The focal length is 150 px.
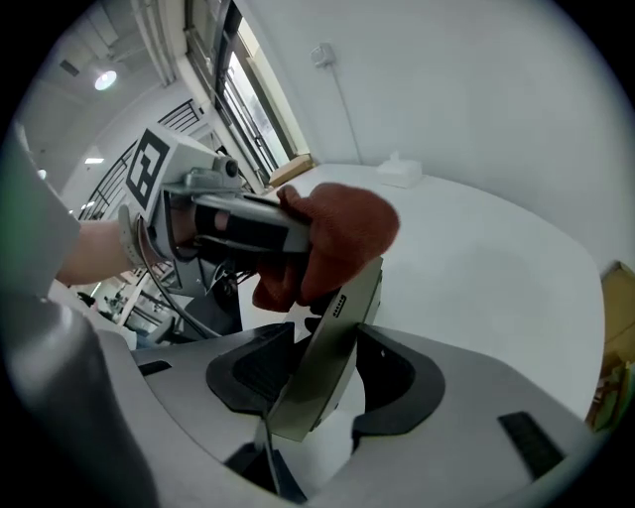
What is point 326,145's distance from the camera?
726 mm

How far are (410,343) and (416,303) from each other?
133 millimetres

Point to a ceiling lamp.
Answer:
[106, 79]

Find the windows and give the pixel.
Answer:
[233,79]

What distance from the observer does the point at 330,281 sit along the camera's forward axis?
0.326 feet

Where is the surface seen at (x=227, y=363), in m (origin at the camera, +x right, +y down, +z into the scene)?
(-0.041, 0.049, 0.049)

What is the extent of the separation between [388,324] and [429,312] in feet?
0.183

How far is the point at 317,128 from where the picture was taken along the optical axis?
674 millimetres

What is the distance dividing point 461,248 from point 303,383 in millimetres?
281

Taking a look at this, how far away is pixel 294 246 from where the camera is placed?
0.105m

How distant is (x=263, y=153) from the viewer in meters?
2.132

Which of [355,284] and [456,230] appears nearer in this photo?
[355,284]

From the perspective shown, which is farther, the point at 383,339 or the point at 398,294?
the point at 398,294

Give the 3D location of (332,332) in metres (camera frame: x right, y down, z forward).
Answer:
(0.007, 0.060, 0.101)

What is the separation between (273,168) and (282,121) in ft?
3.353

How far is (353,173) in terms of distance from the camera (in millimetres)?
559

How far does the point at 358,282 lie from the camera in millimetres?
114

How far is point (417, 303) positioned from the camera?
0.175 meters

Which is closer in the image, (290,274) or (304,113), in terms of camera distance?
(290,274)
